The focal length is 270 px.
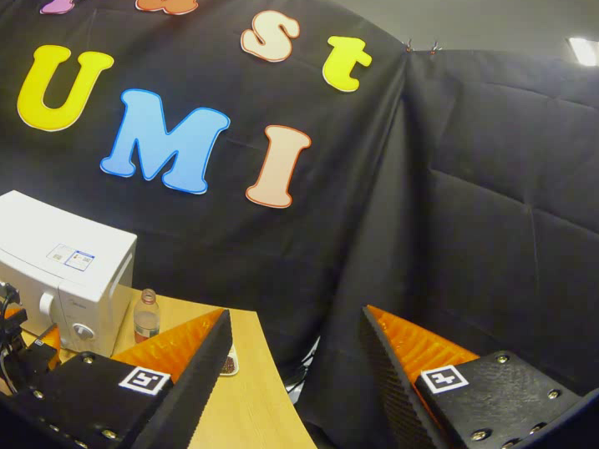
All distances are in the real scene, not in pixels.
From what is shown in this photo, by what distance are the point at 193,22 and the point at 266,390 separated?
1.207 m

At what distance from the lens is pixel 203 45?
0.612 metres

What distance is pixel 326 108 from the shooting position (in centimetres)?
87.4

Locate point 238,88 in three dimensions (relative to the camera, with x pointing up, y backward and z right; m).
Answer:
(0.474, -0.717, -0.190)

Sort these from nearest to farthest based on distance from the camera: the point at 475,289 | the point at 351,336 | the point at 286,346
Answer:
the point at 475,289
the point at 351,336
the point at 286,346

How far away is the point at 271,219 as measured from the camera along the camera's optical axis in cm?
90.3

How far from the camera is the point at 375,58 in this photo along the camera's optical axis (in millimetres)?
895

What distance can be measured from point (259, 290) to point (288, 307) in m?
0.152

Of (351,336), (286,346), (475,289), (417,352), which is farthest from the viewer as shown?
(286,346)

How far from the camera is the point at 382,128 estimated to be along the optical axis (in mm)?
956

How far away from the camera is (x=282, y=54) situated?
2.402ft

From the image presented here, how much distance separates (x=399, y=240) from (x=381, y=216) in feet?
0.373

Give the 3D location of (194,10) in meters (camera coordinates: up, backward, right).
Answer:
(0.767, -0.539, -0.339)

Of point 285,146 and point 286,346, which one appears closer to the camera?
point 285,146

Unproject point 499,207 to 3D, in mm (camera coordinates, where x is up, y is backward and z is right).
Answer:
(41, -637, 594)

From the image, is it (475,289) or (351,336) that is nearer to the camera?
(475,289)

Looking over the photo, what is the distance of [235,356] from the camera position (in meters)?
0.613

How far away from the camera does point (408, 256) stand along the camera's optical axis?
2.731 ft

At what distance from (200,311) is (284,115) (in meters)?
0.762

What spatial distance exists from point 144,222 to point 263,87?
0.616m

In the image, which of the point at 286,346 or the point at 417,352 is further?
the point at 286,346

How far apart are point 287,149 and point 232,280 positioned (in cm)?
54.7

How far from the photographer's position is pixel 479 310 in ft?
2.061
